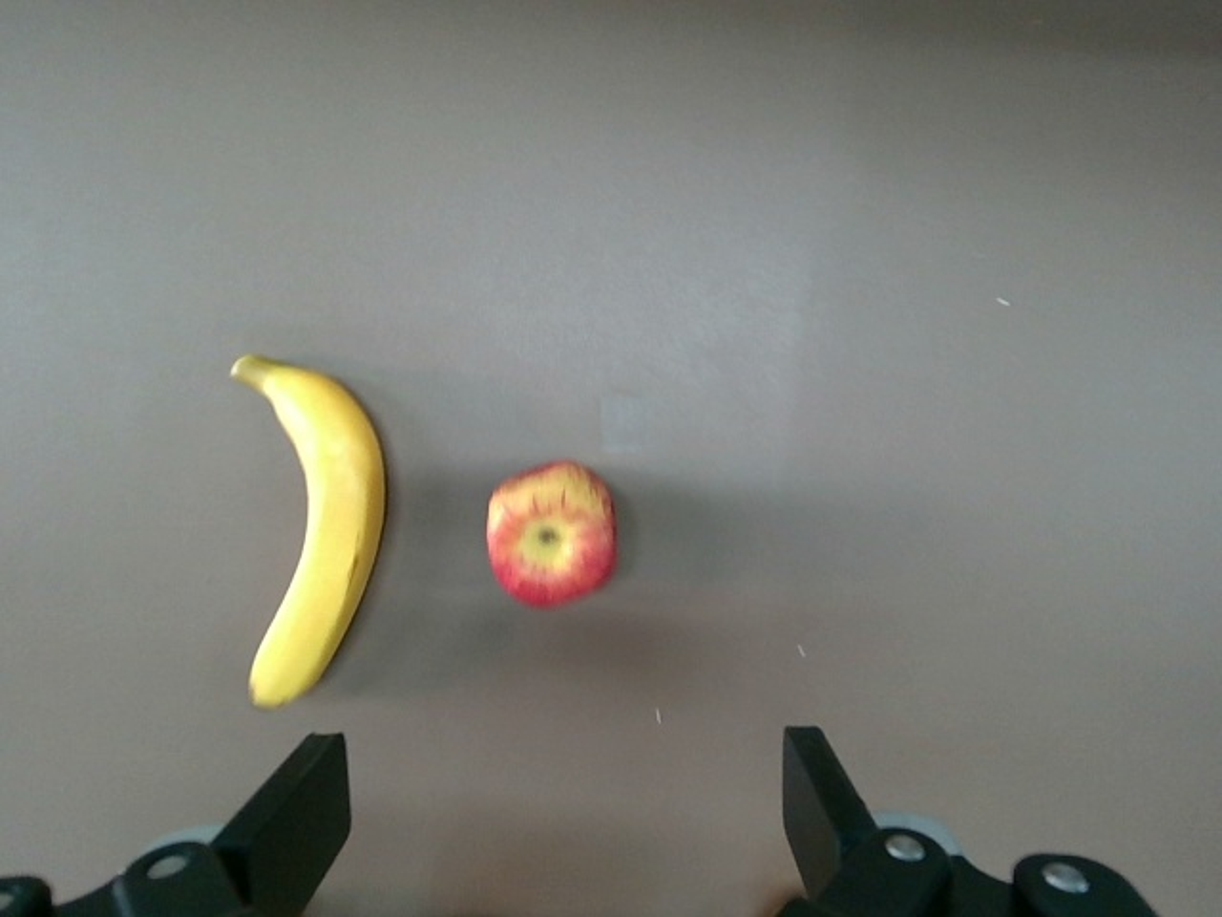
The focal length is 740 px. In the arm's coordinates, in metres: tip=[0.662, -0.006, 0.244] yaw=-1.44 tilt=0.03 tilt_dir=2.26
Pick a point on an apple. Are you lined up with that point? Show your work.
Apple: at (550, 537)
Where the gripper would land: (605, 554)
Offset right in the image ~ -0.026 m
Offset up in the image ~ 0.008 m
Image right, in the arm's axes = (cos(yaw), sin(yaw)) = (cos(-1.44), sin(-1.44)) = (0.130, -0.991)
Image up, in the arm's axes = (-sin(yaw), cos(yaw)) = (0.991, 0.130)
Move = offset right * image right + offset up * image up = -0.026 * (0.130, -0.991) + 0.008 * (0.991, 0.130) = (0.005, 0.027) m
Goal = tip + move = (0.662, -0.006) + (0.005, 0.027) = (0.667, 0.021) m
Length of the move = sqrt(0.005**2 + 0.027**2) = 0.027 m
Lined up (within 0.02 m)? 0.027 >= 0.02, so no
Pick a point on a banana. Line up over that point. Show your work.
Banana: at (327, 526)
Where the gripper would land: (605, 554)
Offset right in the image ~ -0.145 m
Offset up in the image ~ 0.012 m
Image right, in the arm's axes = (cos(yaw), sin(yaw)) = (cos(-1.44), sin(-1.44)) = (0.130, -0.991)
Image up, in the arm's axes = (-sin(yaw), cos(yaw)) = (0.991, 0.130)
Move = offset right * image right + offset up * image up = -0.145 * (0.130, -0.991) + 0.012 * (0.991, 0.130) = (-0.007, 0.145) m
Goal = tip + move = (0.662, -0.006) + (-0.007, 0.145) = (0.655, 0.139) m
Length of the move = sqrt((-0.007)**2 + 0.145**2) = 0.145 m
Lined up before the move (within 0.02 m)? 0.145 >= 0.02, so no
